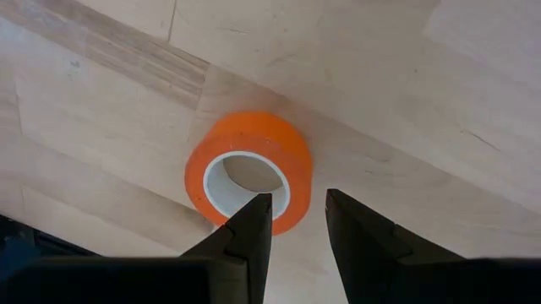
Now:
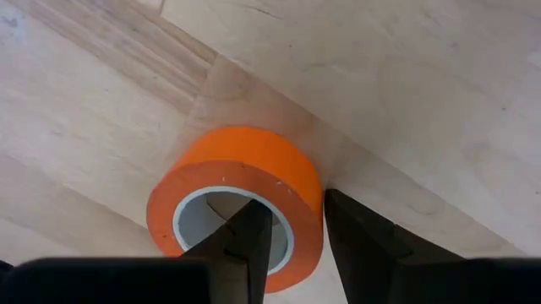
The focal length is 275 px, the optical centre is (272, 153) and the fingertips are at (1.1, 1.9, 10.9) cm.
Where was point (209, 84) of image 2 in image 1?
[207, 85]
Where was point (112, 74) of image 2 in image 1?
[142, 89]
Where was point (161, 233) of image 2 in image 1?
[196, 196]
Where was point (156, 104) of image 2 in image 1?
[174, 105]
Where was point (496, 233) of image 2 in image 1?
[440, 168]
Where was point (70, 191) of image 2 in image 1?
[123, 180]
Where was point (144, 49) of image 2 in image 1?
[160, 67]
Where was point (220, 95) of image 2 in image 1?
[215, 92]
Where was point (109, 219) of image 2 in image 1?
[152, 199]
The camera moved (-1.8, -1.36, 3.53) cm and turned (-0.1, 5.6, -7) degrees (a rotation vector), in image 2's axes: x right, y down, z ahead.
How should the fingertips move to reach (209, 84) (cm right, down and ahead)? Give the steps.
In image 1: (207, 85)
Lens distortion: small
With the camera's turn undone = (207, 85) rotated by (0.1, -5.6, 7) degrees = (187, 73)
Shift in x = 187 − 209 = -22 px
Pixels from centre = 187 − 272 = -85 px
Depth = (focal length × move right − pixels from centre × move ahead) / shift = (275 × (-1.8) − (-85) × 3.53) / (-22) = (-495 − (-300.05)) / (-22) = -194.95 / (-22) = 8.9 cm
Right of the camera = (x − centre x) × depth / focal length = (209 − 272) × 8.9 / 275 = -2.0 cm
Down from the camera = (y − centre y) × depth / focal length = (84 − 153) × 8.9 / 275 = -2.2 cm
Offset = (right, down, depth) − fingertips = (-2.0, -2.2, 8.9) − (1.1, 1.9, 10.9) = (-3.1, -4.1, -2.0) cm
Between the fingers? no
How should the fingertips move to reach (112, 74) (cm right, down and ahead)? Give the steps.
In image 1: (142, 89)
Lens distortion: small
With the camera's turn undone = (142, 89) rotated by (0.1, -5.6, 7) degrees = (117, 67)
Shift in y = 67 − 74 = -7 px, too small to triangulate
Estimated depth ≈ 9.6 cm
Right of the camera = (x − centre x) × depth / focal length = (112 − 272) × 9.6 / 275 = -5.6 cm
Down from the camera = (y − centre y) × depth / focal length = (74 − 153) × 9.6 / 275 = -2.8 cm
Offset = (right, down, depth) − fingertips = (-5.6, -2.8, 9.6) − (1.1, 1.9, 10.9) = (-6.7, -4.7, -1.3) cm
Between the fingers? no
